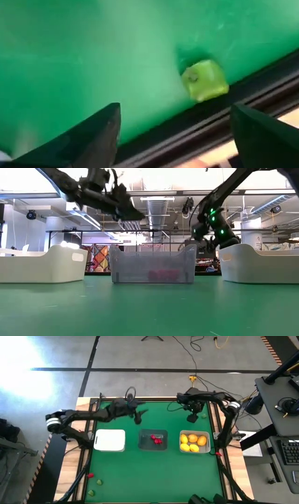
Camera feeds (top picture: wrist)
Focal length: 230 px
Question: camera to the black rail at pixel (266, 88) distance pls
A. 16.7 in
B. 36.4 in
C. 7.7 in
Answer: C.

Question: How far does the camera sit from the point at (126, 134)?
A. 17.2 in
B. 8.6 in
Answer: B.

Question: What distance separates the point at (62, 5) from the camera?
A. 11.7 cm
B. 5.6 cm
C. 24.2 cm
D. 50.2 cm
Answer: A.

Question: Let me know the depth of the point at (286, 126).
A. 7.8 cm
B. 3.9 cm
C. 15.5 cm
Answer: A.

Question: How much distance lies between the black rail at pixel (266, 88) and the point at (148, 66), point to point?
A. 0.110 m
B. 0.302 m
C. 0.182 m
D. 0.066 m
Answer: A.

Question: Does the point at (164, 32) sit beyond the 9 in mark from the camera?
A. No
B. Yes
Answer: A.

